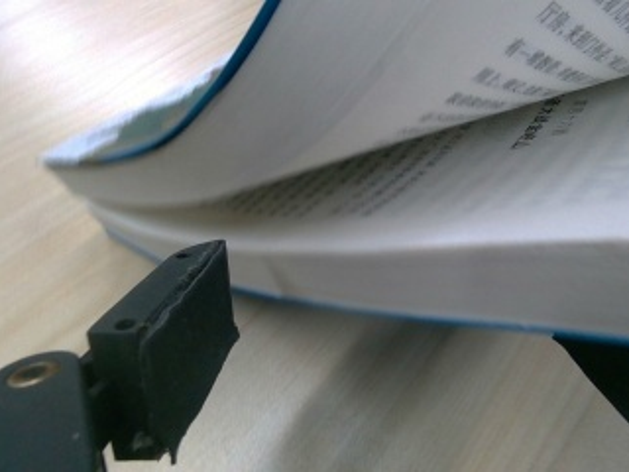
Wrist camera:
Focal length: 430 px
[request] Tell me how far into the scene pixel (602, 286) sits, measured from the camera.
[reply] 0.059m or so.
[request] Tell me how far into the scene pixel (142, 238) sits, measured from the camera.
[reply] 0.179m or so.
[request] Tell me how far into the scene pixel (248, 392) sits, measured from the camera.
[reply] 0.154m or so.
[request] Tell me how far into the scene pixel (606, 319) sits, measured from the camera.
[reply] 0.061m or so.
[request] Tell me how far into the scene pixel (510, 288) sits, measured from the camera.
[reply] 0.069m or so.
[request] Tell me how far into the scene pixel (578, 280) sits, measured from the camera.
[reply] 0.061m or so.
